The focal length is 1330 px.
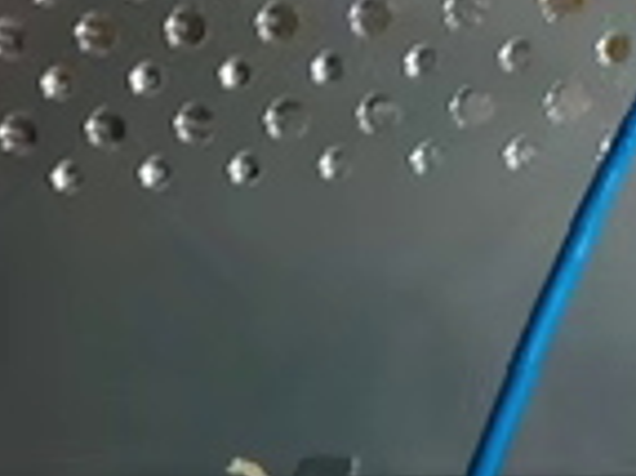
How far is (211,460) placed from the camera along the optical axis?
300 mm

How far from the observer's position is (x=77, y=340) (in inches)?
12.05

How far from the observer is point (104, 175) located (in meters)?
0.302

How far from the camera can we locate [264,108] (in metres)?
0.292

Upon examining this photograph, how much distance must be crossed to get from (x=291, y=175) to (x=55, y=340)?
0.066m

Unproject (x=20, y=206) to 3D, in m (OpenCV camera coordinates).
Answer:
(-0.065, -0.006, 0.307)

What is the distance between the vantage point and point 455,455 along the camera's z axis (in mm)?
286

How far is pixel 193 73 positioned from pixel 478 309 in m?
0.079

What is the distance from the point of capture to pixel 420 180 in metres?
0.284

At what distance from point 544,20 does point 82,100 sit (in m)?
0.101

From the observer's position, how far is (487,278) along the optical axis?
0.924 ft

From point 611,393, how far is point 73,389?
0.394 feet

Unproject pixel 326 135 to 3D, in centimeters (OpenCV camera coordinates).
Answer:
(0.2, -2.2, 28.9)

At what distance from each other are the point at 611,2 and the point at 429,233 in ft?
0.197

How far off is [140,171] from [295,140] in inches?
1.39

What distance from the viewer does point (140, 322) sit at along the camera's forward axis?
30.2 centimetres

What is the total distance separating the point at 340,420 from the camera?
0.292m

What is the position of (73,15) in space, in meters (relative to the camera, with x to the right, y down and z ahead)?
(-0.051, -0.047, 0.301)
